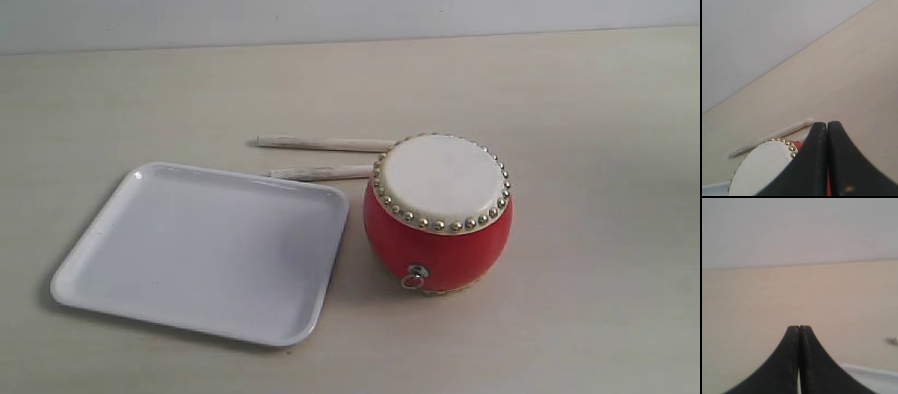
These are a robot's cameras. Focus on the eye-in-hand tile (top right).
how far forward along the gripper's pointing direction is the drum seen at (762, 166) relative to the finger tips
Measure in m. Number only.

0.151

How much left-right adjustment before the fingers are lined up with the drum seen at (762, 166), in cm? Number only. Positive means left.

+7.7

